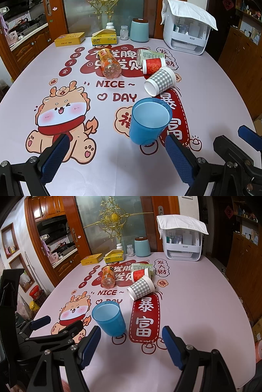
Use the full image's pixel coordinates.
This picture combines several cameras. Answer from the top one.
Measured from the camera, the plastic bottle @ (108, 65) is 354 millimeters away.
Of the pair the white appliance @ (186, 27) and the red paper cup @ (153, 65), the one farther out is the white appliance.
